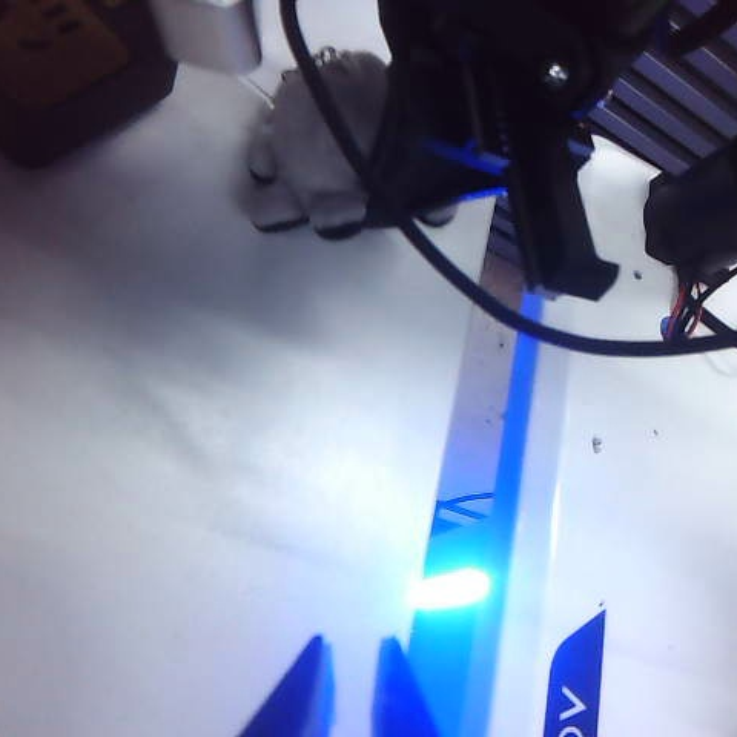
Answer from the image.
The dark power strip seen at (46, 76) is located 210 mm from the end effector's fingertips.
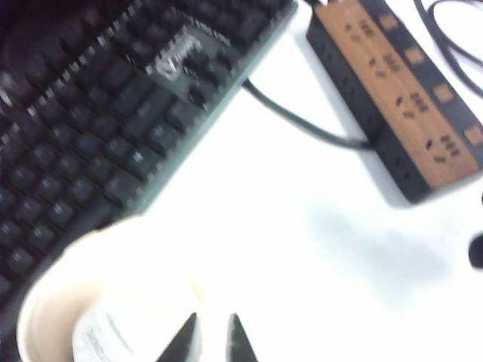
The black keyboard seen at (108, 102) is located 211 mm from the end effector's fingertips.
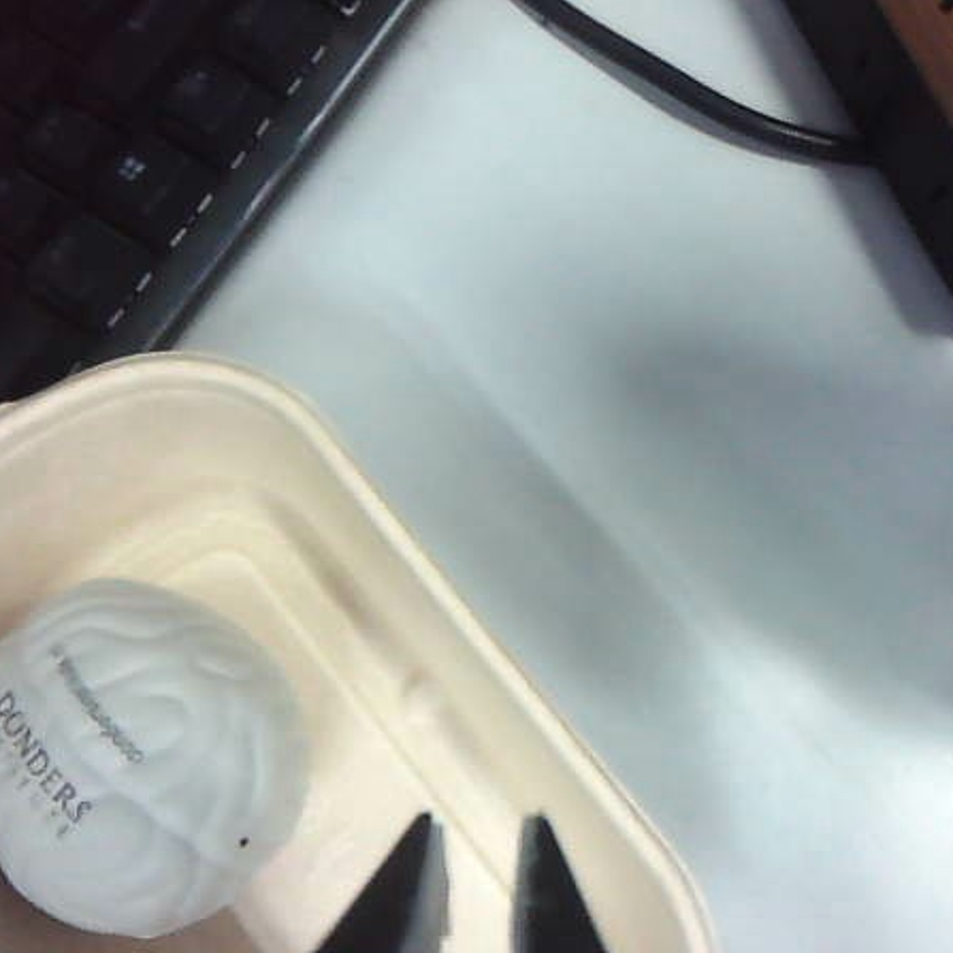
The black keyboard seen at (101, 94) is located 197 mm from the end effector's fingertips.
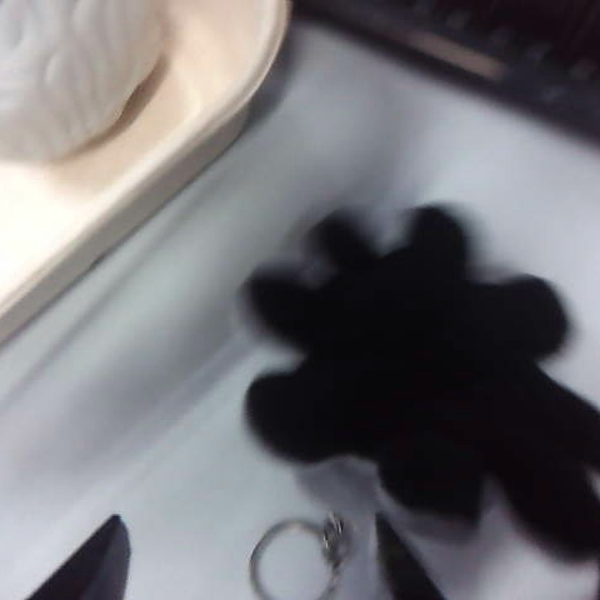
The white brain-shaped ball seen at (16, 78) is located 126 mm from the end effector's fingertips.
